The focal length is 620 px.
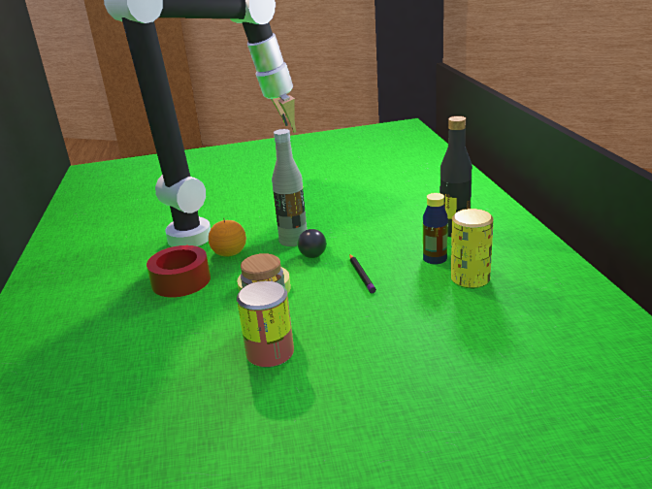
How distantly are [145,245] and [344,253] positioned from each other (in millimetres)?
433

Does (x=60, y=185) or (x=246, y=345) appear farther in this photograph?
(x=60, y=185)

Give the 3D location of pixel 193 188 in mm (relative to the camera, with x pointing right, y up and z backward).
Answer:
(-267, 112, -1241)

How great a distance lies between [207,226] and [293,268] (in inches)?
9.28

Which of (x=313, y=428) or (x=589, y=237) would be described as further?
(x=589, y=237)

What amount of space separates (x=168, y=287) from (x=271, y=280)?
26.2cm

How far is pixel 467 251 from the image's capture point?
103.7cm

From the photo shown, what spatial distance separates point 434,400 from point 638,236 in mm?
502

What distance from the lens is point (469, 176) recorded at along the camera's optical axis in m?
1.188

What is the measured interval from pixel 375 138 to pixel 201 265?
2.842 ft

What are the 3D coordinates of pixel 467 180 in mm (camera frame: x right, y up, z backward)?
(266, 120, -1189)

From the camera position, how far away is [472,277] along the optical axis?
105.7 centimetres

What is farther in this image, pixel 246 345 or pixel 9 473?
pixel 246 345

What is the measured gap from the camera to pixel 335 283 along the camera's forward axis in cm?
111.7

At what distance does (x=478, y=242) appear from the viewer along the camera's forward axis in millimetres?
1026

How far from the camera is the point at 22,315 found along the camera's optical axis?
109.5 cm

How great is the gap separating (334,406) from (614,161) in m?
0.667

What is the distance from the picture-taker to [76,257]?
128.5 centimetres

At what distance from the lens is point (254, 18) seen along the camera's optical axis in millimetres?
1256

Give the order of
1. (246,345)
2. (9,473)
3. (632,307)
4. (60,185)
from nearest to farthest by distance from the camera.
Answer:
(9,473) < (246,345) < (632,307) < (60,185)

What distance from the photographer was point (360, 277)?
1117 mm

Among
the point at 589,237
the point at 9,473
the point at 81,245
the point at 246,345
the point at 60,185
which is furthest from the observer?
the point at 60,185

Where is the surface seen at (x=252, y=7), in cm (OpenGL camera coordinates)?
(-14.7, 47.7, -124.5)
